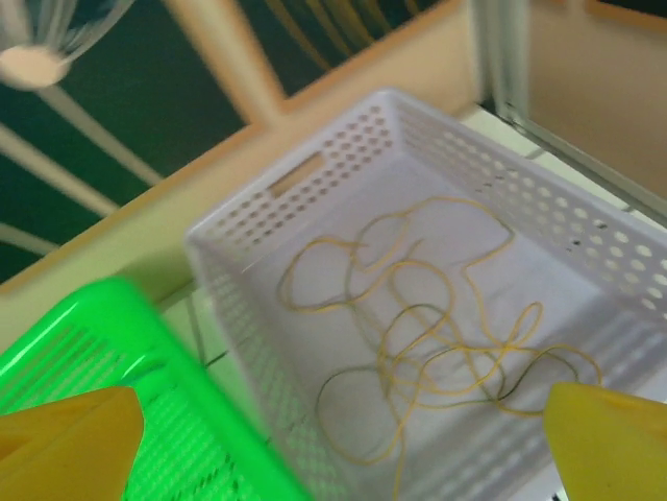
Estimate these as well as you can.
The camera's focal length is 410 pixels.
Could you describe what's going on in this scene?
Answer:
Two plastic baskets, one pale greyish-lilac and one bright green, sit on a light tiled surface. A thin, tangled yellowish cord lies in the pale one, and two yellow-orange gripper fingertips show at the lower edges of the view. Behind them is a beige-framed dark panel with pale lines fanning out from a round shape.
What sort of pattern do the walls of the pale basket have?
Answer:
They are perforated with rows of small holes.
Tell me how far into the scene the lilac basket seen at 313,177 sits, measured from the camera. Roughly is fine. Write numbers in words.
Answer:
forty-two centimetres
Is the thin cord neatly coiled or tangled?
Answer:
It is loosely tangled in messy loops.
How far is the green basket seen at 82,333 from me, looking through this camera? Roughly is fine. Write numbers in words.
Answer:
thirty-nine centimetres
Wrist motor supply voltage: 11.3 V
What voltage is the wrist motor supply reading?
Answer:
11.3 V
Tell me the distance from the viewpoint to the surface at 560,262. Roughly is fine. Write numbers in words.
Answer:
thirty-three centimetres
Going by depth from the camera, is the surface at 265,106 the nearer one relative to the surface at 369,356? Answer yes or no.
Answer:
no
